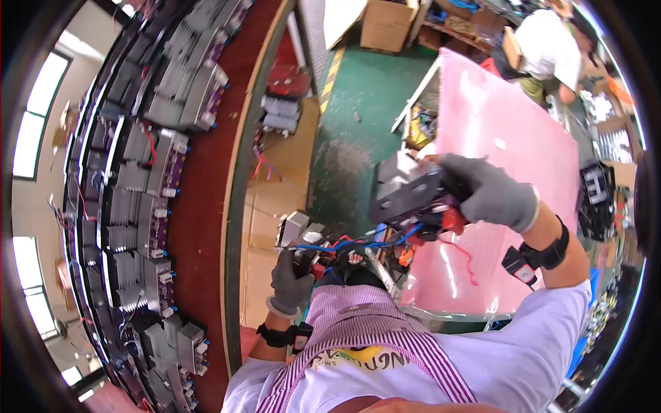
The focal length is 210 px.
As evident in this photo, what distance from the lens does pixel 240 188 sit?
0.322 metres

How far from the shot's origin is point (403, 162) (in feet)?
0.855

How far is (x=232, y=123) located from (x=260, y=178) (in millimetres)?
404

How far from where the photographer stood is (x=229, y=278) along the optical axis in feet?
1.013

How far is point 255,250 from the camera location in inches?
27.38

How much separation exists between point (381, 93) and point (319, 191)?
0.771 m

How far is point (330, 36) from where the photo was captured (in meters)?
1.263

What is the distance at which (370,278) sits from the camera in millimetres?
1047

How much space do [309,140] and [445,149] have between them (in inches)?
17.11

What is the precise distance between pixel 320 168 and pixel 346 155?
0.181 metres

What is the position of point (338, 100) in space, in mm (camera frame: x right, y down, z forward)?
(61, -668, 1255)

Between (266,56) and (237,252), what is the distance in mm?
356

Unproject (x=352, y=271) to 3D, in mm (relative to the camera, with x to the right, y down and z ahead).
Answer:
(136, 385, 1157)

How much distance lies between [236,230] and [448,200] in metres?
0.311

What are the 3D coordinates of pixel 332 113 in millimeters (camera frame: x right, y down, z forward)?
(26, -578, 1266)

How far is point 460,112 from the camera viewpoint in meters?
0.442

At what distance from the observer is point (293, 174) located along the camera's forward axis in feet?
2.215

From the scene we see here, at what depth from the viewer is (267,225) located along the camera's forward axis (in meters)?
0.689
